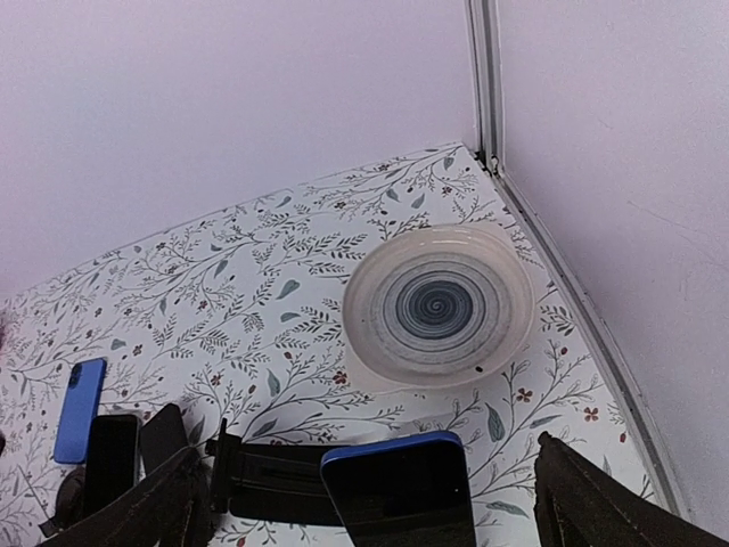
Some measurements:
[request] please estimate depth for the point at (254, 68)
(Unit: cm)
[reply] about 43.2 cm
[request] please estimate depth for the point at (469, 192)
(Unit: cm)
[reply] about 47.8 cm
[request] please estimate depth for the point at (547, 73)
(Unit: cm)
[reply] about 33.9 cm
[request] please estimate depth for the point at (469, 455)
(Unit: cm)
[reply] about 28.0 cm
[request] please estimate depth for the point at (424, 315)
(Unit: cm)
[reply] about 36.5 cm
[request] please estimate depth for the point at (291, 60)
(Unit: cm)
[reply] about 43.3 cm
